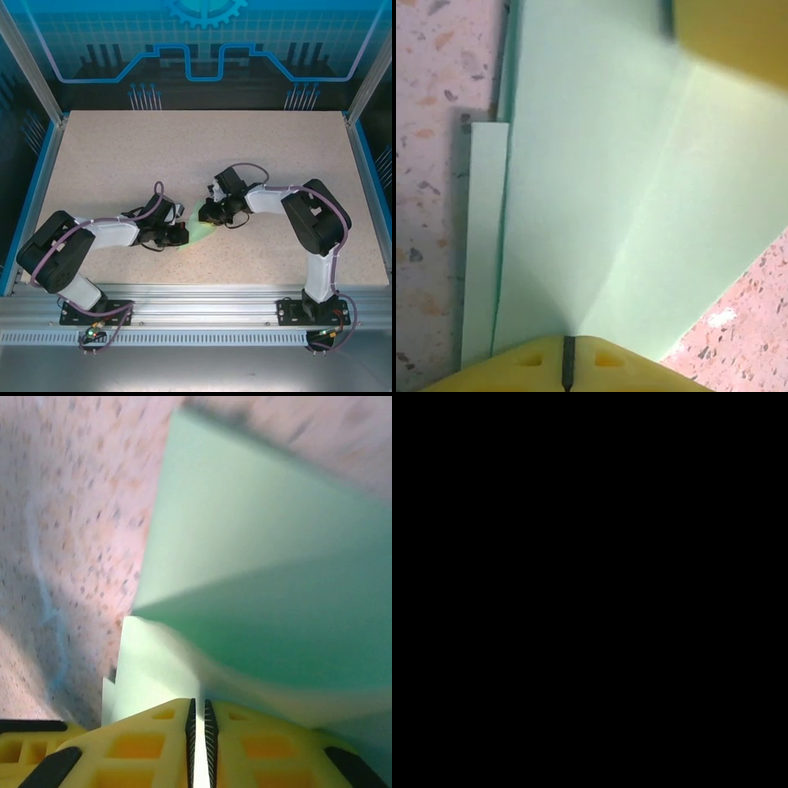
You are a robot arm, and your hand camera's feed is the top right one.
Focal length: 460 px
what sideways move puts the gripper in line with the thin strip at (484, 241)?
left 1.5 cm
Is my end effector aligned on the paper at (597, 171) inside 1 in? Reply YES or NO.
NO
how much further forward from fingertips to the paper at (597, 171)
about 1.4 cm
